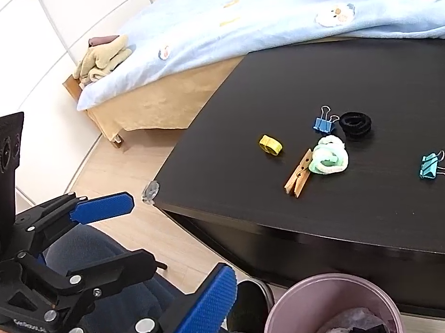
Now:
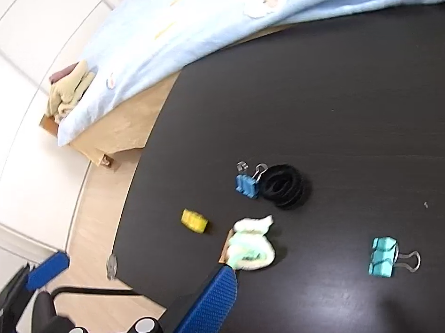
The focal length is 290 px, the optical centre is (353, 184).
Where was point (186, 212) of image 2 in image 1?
[265, 137]
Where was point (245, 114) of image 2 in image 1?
[318, 87]
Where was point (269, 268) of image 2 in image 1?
[343, 173]
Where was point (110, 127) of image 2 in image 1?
[143, 99]
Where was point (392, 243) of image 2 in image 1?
[436, 157]
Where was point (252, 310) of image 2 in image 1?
[320, 205]
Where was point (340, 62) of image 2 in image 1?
[394, 65]
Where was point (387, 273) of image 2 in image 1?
[433, 174]
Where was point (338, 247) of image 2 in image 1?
[396, 163]
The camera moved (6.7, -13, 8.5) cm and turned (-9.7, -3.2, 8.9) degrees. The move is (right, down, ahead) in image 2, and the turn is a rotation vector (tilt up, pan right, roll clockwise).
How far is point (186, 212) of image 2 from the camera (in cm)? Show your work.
In image 1: (265, 137)
Lens distortion: too large to triangulate
Estimated depth ~ 25.7 cm
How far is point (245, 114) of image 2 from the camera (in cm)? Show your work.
In image 1: (318, 87)
Lens distortion: too large to triangulate
Estimated depth ~ 31.4 cm
